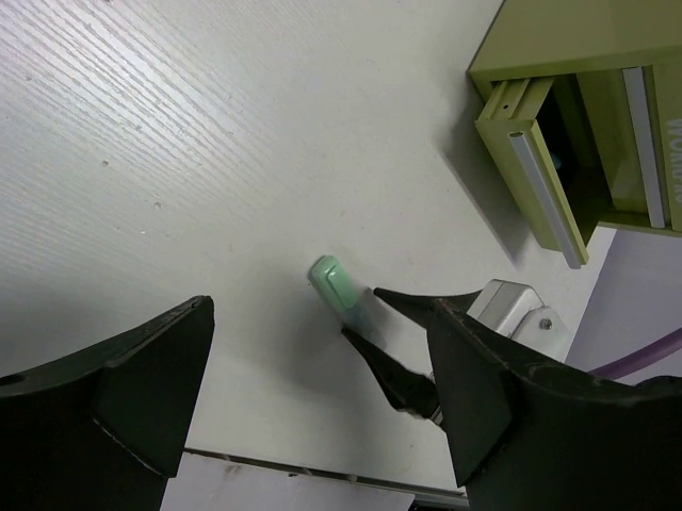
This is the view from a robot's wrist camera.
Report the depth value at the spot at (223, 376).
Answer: 0.289 m
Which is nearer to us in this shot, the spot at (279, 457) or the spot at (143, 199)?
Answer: the spot at (143, 199)
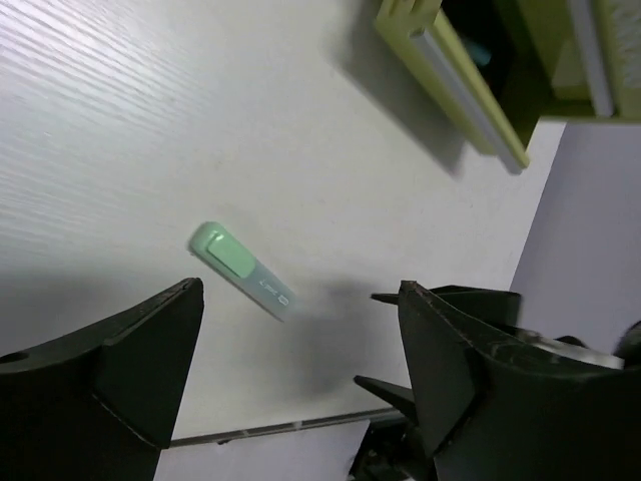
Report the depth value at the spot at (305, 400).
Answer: 0.390 m
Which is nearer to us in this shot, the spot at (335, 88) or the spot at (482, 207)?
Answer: the spot at (335, 88)
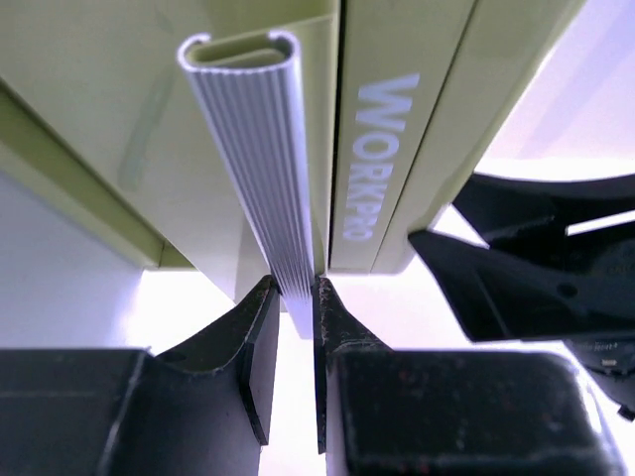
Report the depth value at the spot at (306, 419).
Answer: 0.595 m
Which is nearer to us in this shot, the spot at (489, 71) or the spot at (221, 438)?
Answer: the spot at (221, 438)
